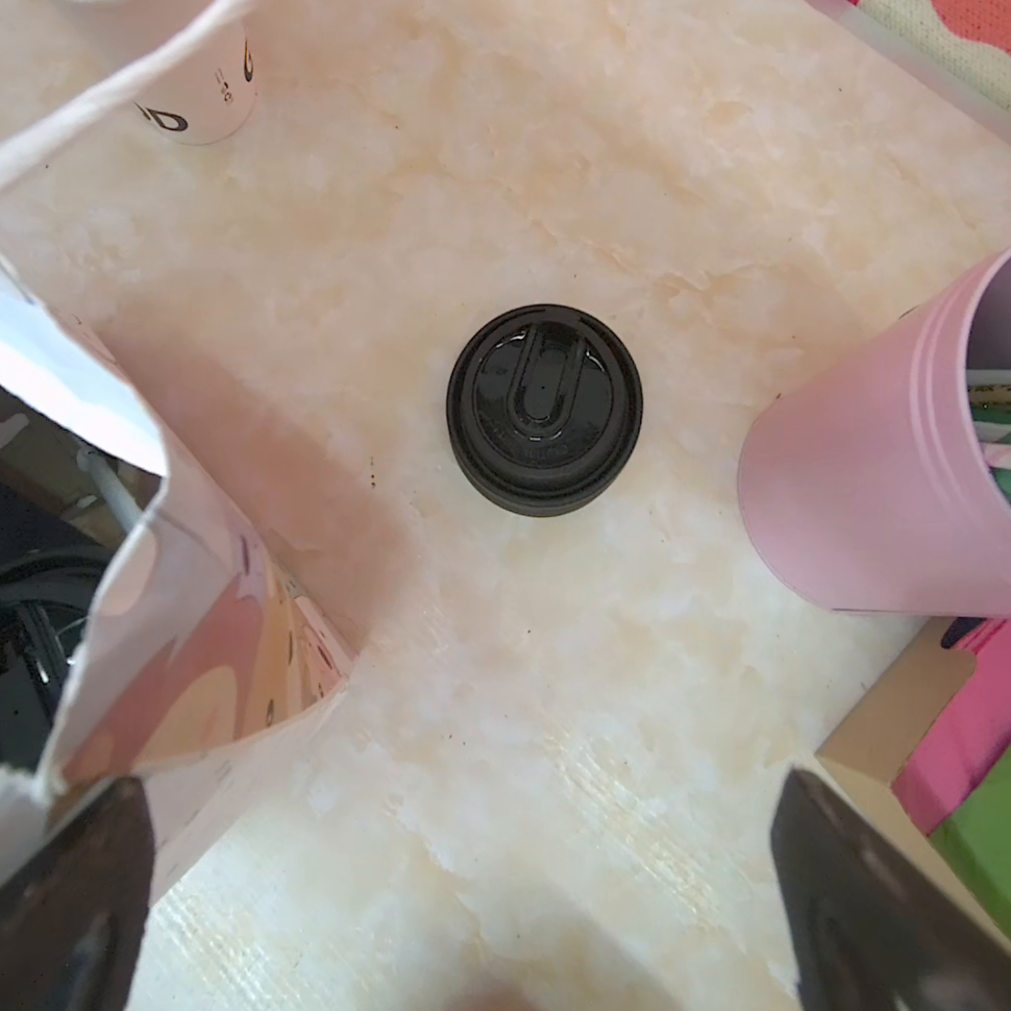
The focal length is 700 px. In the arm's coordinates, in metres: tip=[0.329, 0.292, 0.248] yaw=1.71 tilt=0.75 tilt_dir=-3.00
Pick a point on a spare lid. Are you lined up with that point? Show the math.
Spare lid: at (542, 408)
Spot straight below the gripper: (458, 680)
Offset right in the picture ~ 0.037 m
Offset up in the picture ~ 0.107 m
Picture right, in the arm's axes = (cos(yaw), sin(yaw)) = (cos(1.71), sin(1.71)) = (-0.139, 0.990)
Picture up, in the arm's axes = (-sin(yaw), cos(yaw)) = (-0.990, -0.139)
Move = offset right * picture right + offset up * picture up = 0.037 * (-0.139, 0.990) + 0.107 * (-0.990, -0.139) = (-0.111, 0.022) m
Target = tip + move = (0.329, 0.292) + (-0.111, 0.022) = (0.218, 0.314) m
Distance to move = sqrt((-0.111)**2 + 0.022**2) = 0.113 m
Lined up (within 0.02 m)? 0.113 >= 0.02, so no
